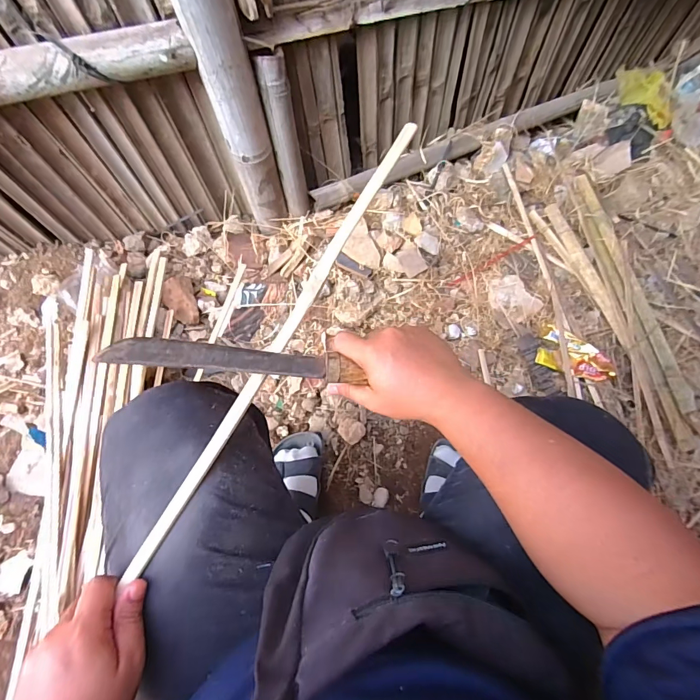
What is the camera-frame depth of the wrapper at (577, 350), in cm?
79.7
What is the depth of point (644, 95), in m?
0.985
